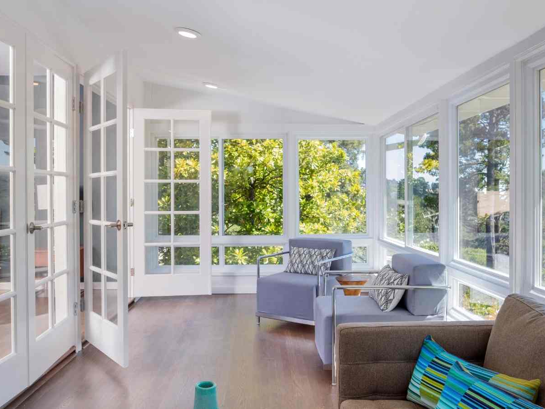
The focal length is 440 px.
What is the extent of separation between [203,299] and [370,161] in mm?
2772

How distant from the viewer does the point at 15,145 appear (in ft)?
8.66

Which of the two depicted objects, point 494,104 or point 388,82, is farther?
point 388,82

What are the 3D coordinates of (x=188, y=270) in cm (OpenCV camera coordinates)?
(-98, 77, 511)

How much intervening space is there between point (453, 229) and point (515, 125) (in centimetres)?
116

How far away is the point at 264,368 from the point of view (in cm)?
312

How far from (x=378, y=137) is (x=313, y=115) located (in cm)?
88

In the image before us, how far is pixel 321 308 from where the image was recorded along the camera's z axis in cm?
317

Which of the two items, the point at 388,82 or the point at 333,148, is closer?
the point at 388,82

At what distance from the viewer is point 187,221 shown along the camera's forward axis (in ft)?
16.8

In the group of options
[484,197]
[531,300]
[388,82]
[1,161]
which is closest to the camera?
[531,300]

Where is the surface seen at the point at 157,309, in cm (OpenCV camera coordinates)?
(-127, 116, 487)

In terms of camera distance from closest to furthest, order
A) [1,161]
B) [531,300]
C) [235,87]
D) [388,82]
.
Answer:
1. [531,300]
2. [1,161]
3. [388,82]
4. [235,87]

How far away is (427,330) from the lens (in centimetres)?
184

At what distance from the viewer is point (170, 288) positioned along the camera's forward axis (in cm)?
504

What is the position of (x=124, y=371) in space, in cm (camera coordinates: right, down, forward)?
(-103, 116, 307)

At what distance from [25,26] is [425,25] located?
2.42 meters

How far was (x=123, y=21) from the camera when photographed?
11.2 feet

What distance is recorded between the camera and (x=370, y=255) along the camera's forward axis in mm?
5764

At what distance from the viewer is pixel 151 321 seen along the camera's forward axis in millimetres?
4376

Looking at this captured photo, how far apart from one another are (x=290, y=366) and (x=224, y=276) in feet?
8.64

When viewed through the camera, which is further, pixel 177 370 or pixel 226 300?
pixel 226 300

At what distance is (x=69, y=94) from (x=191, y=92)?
2.51m
